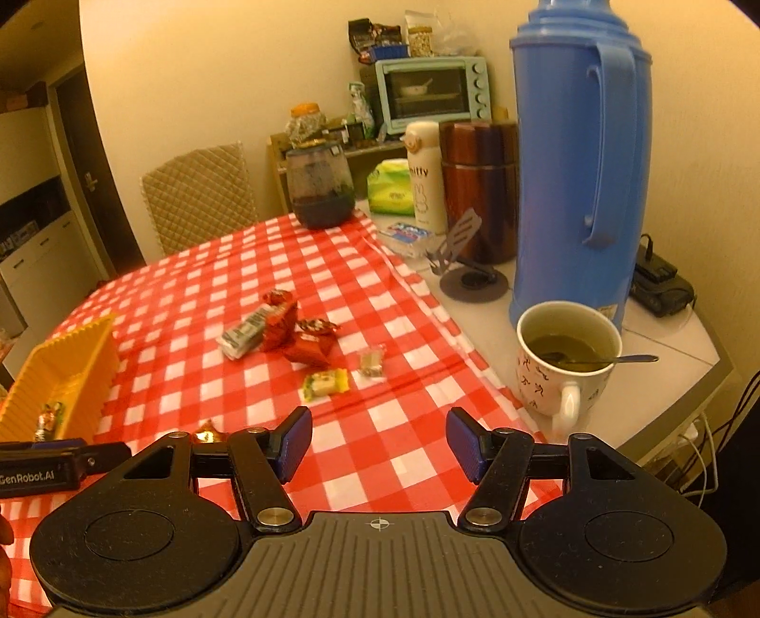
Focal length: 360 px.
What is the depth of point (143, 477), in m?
0.066
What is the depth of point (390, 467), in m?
0.263
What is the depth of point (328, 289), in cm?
48.7
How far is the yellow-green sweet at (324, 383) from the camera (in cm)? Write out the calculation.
Real size ≈ 4.9 cm
Opposite edges: (301, 390), (349, 377)
Apparent size = √((349 - 301)² + (390 - 377)²) = 50 px
Depth = focal length × real size / apparent size = 360 × 4.9 / 50 = 35.3 cm
